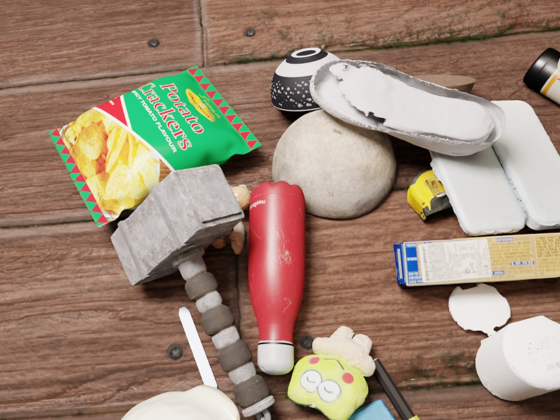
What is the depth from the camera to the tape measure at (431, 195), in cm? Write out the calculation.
Edge pixels: (417, 175), (437, 213)
Real span across the line of sight ≈ 5.8 cm
Apparent span = √((437 − 417)² + (213 − 175)²) = 43 px
Focal length ≈ 540 px
Depth = focal length × real span ÷ apparent span = 540 × 5.8 ÷ 43 = 72.8 cm
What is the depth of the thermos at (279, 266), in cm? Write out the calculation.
Edge pixels: (277, 181), (276, 375)
Real span across the line of sight ≈ 24.5 cm
Apparent span = √((277 − 276)² + (375 − 181)²) = 194 px
Depth = focal length × real span ÷ apparent span = 540 × 24.5 ÷ 194 = 68.2 cm
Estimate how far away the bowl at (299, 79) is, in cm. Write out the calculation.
Edge pixels: (314, 47), (289, 112)
Real span across the line of sight ≈ 10.2 cm
Apparent span = √((314 − 289)² + (112 − 47)²) = 70 px
Depth = focal length × real span ÷ apparent span = 540 × 10.2 ÷ 70 = 78.7 cm
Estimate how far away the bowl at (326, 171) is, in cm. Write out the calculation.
Edge pixels: (272, 164), (396, 164)
Real span across the line of sight ≈ 17.4 cm
Apparent span = 396 − 272 = 124 px
Depth = focal length × real span ÷ apparent span = 540 × 17.4 ÷ 124 = 75.8 cm
